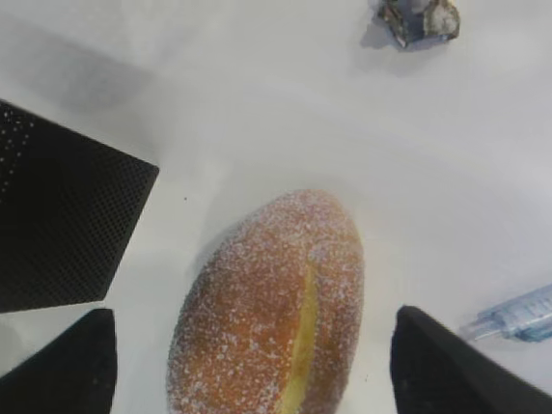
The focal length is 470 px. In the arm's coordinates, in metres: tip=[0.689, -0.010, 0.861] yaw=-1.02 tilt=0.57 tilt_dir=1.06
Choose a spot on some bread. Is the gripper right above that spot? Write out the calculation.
Bread: pixel (266, 327)
Spot straight below the gripper: (278, 329)
Offset right in the picture ~ -0.004 m
Offset up in the picture ~ 0.000 m
Picture right, in the arm's axes = (cos(yaw), sin(yaw)) = (cos(-1.02), sin(-1.02)) = (0.523, -0.852)
Picture up, in the arm's axes = (-sin(yaw), cos(yaw)) = (0.852, 0.523)
Move = offset right * picture right + offset up * picture up = -0.004 * (0.523, -0.852) + 0.000 * (0.852, 0.523) = (-0.002, 0.003) m
Target = tip + move = (0.689, -0.010) + (-0.002, 0.003) = (0.687, -0.007) m
Distance to move = sqrt((-0.002)**2 + 0.003**2) = 0.004 m
Lined up (within 0.02 m)? 0.004 < 0.02, so yes
